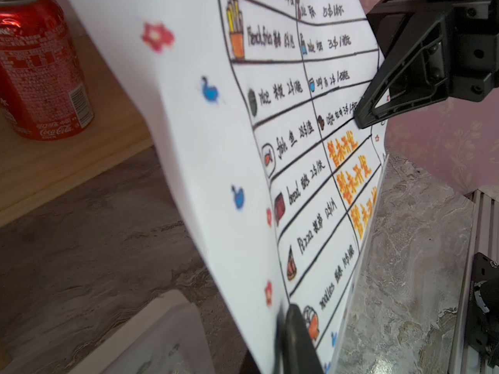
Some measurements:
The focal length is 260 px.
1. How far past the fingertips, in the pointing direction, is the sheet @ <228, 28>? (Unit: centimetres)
I'd say 2.5 cm.
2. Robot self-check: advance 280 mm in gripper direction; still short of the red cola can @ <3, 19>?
No
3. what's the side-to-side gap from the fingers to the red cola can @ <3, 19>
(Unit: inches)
About 7.0 in to the left.
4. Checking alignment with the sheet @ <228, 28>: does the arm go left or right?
It's left for the sheet @ <228, 28>.
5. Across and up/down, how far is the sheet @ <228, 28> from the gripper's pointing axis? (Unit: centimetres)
Go 1.6 cm to the left and 8.8 cm up.
